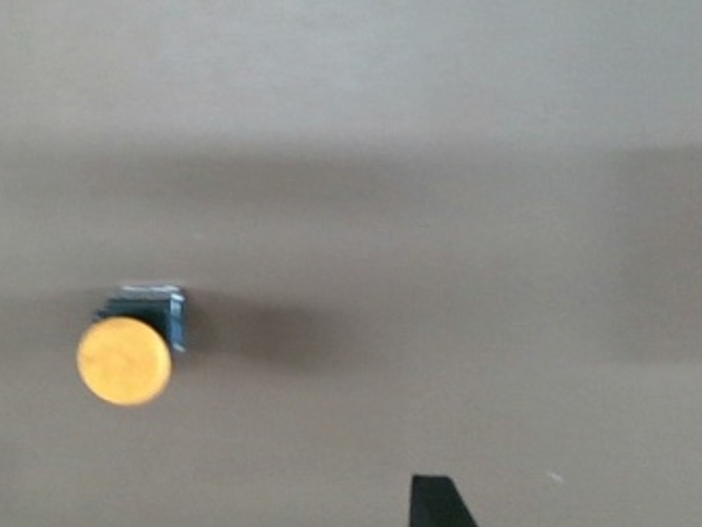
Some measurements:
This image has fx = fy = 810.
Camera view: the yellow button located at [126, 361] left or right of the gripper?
left
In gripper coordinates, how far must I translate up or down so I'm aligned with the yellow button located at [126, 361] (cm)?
down 3.2
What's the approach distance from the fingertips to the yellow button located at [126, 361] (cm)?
18.8
